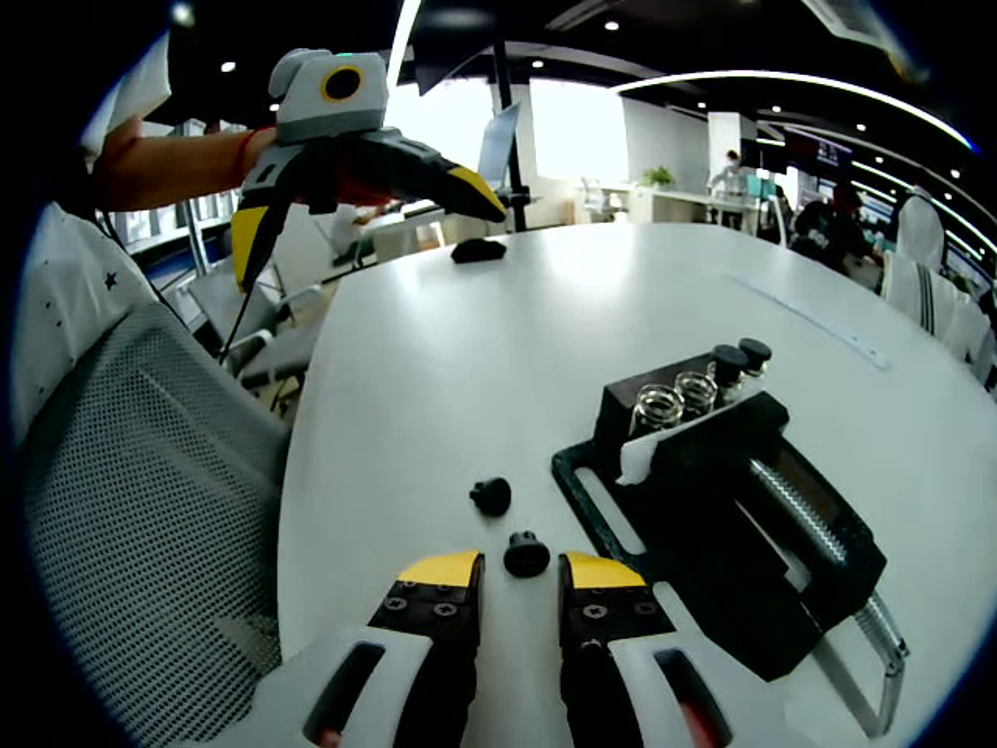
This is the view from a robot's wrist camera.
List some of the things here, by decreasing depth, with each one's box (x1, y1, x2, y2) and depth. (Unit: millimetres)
1. gray mesh chair: [581, 178, 625, 223]; 3785 mm
2. green potted plant: [643, 167, 675, 189]; 3346 mm
3. gray mesh chair: [187, 259, 321, 390]; 1181 mm
4. black computer mouse: [450, 238, 506, 263]; 524 mm
5. black rubber stopper: [469, 477, 511, 516]; 147 mm
6. black rubber stopper: [738, 338, 773, 371]; 127 mm
7. black rubber stopper: [712, 344, 748, 388]; 123 mm
8. black rubber stopper: [503, 531, 550, 578]; 122 mm

